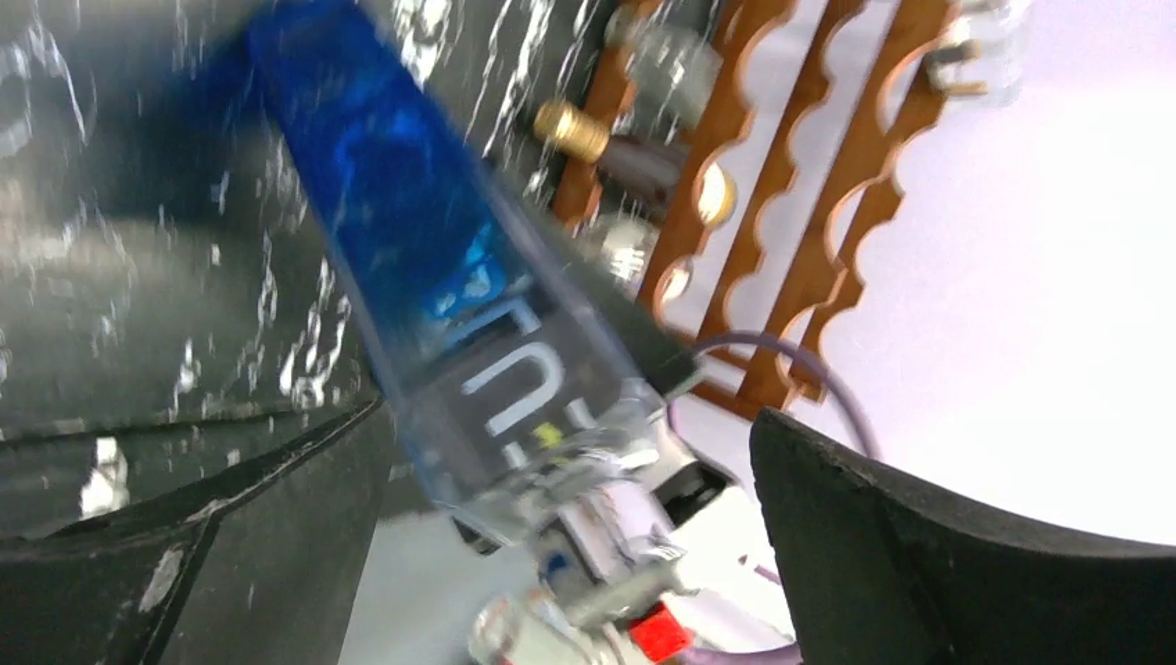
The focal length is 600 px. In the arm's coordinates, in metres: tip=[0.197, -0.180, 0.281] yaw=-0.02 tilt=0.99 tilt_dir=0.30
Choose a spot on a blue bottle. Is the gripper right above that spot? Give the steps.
Blue bottle: pixel (520, 395)
Where the gripper would land: (108, 193)
Gap right in the image: about 0.004 m
Gap up in the image: about -0.008 m
Image right, in the arm's axes = (cos(yaw), sin(yaw)) = (cos(-0.02), sin(-0.02)) = (1.000, -0.020)
Image up, in the arm's axes = (-sin(yaw), cos(yaw)) = (0.020, 1.000)
Move = gap right * image right + gap up * image up = 0.004 * (1.000, -0.020) + (-0.008) * (0.020, 1.000) = (0.004, -0.008) m
Goal = tip + move = (0.197, -0.180) + (0.004, -0.008) = (0.201, -0.188) m
Distance to move = sqrt(0.004^2 + (-0.008)^2) = 0.009 m
Lined up (within 0.02 m)? 0.009 < 0.02, so yes
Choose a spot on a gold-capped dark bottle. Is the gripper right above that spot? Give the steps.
Gold-capped dark bottle: pixel (638, 162)
Where the gripper would land: (108, 193)
Gap right in the image: about 0.376 m
Gap up in the image: about -0.077 m, after correcting for the viewing angle (in raw pixels, the point is above the landing spot)
Image right, in the arm's axes = (cos(yaw), sin(yaw)) = (cos(-0.02), sin(-0.02)) = (1.000, -0.020)
Image up, in the arm's axes = (-sin(yaw), cos(yaw)) = (0.020, 1.000)
Move = gap right * image right + gap up * image up = 0.376 * (1.000, -0.020) + (-0.077) * (0.020, 1.000) = (0.374, -0.085) m
Goal = tip + move = (0.197, -0.180) + (0.374, -0.085) = (0.571, -0.265) m
Distance to move = sqrt(0.374^2 + (-0.085)^2) = 0.384 m
Lined up (within 0.02 m)? 0.384 >= 0.02, so no
